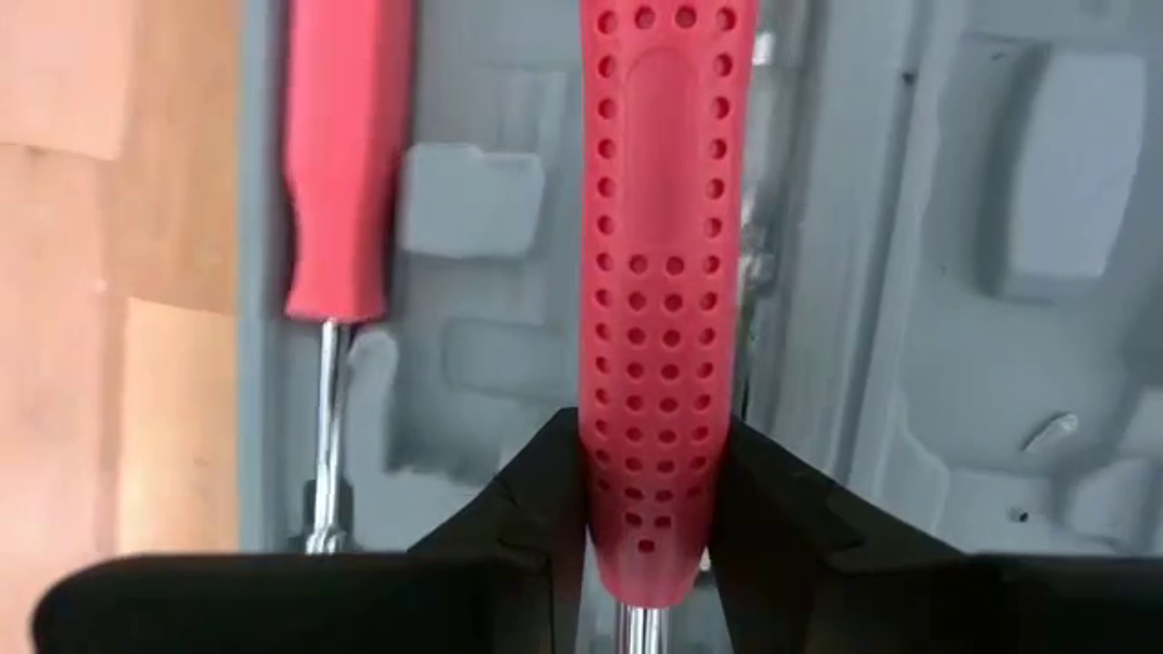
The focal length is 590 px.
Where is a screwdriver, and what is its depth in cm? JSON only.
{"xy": [664, 46], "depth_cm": 6.7}
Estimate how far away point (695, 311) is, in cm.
7.5
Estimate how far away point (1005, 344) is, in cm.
13.0
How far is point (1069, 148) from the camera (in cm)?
12.0
